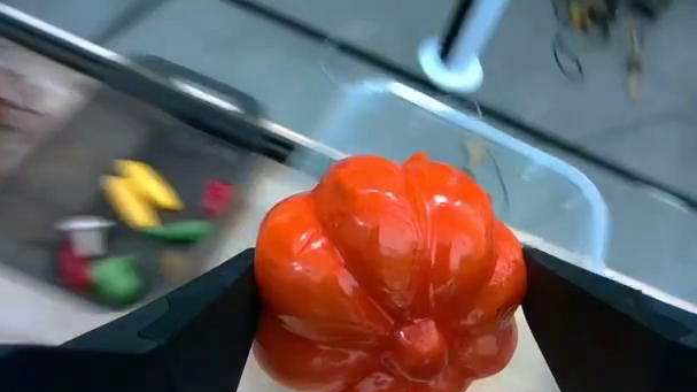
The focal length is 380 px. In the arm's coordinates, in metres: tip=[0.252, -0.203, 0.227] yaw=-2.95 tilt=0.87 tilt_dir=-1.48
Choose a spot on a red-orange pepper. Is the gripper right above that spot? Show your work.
Red-orange pepper: pixel (389, 270)
Going straight down, the gripper lands at: (401, 268)
Gap right in the picture ≈ -0.008 m
Gap up in the picture ≈ -0.011 m
Picture right, in the arm's axes = (cos(yaw), sin(yaw)) = (cos(-2.95), sin(-2.95)) = (-0.982, -0.190)
Picture up, in the arm's axes = (-sin(yaw), cos(yaw)) = (0.190, -0.982)
Move = gap right · picture right + gap up · picture up = -0.008 · (-0.982, -0.190) + (-0.011) · (0.190, -0.982) = (0.006, 0.012) m
Target = tip + move = (0.252, -0.203) + (0.006, 0.012) = (0.258, -0.191) m
Length of the move = √(0.006² + 0.012²) = 0.013 m
Lined up (within 0.02 m)? 0.013 < 0.02, so yes
